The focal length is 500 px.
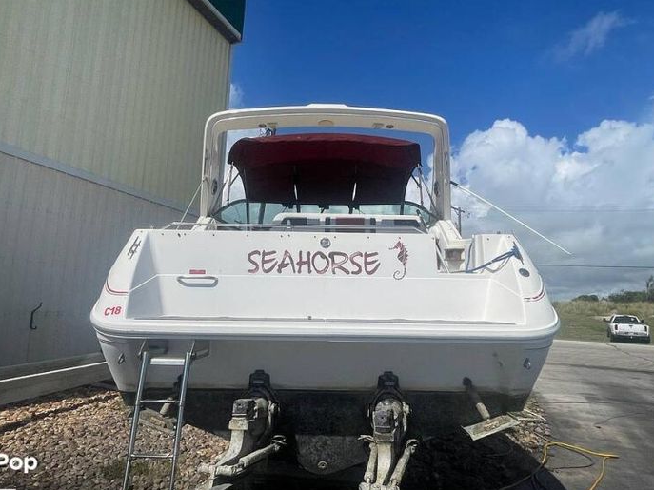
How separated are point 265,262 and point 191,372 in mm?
749

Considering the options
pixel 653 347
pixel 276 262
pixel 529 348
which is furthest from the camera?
pixel 653 347

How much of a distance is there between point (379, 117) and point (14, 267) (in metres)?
4.97

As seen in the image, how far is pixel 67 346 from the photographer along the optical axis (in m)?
7.05

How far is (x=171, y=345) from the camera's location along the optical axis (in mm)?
2577

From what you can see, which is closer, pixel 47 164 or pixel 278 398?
pixel 278 398

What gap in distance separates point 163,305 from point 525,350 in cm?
198

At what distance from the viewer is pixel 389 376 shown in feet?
8.90

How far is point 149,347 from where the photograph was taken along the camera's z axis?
256cm

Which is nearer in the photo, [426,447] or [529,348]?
[529,348]

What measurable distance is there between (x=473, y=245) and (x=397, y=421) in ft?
4.44

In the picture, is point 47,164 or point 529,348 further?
point 47,164

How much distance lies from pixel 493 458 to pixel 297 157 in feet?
10.8

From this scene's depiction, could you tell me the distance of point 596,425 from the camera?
611cm

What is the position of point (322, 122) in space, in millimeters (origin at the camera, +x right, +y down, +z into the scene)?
(-40, -1051, 4261)

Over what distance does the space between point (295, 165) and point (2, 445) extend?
3.38m

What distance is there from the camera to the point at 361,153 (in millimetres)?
4172

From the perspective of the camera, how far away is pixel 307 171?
14.4 feet

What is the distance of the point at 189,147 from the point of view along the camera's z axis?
981cm

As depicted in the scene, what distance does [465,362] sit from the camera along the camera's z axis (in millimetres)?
2662

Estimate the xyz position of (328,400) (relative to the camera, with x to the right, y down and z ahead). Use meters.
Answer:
(0.01, 0.88, 2.84)

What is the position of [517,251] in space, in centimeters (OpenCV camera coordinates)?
(114, 4, 296)

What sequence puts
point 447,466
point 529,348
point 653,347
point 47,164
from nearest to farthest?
point 529,348 < point 447,466 < point 47,164 < point 653,347
